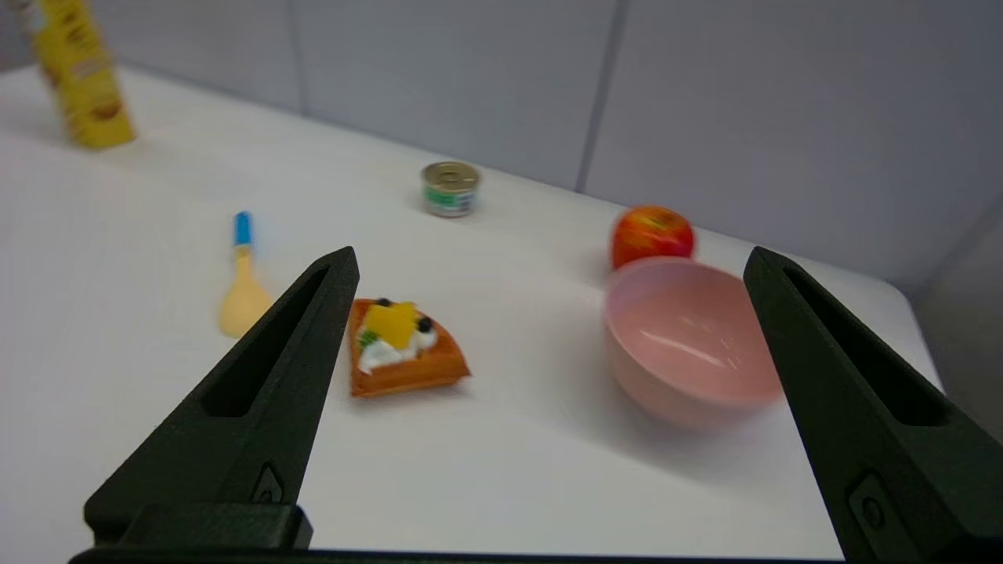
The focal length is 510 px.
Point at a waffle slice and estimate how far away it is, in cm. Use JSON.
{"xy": [403, 348], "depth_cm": 37.3}
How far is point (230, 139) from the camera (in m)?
0.68
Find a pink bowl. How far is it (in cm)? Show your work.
Pixel: (689, 345)
Opposite edges: (651, 257), (715, 428)
Apparent size = √((715 - 651)² + (428 - 257)²) = 183 px
Physical size ≈ 14.6 cm
Distance = focal length × physical size / apparent size = 510 × 14.6 / 183 = 40.7 cm
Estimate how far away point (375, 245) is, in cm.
53.7
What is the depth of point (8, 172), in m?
0.57
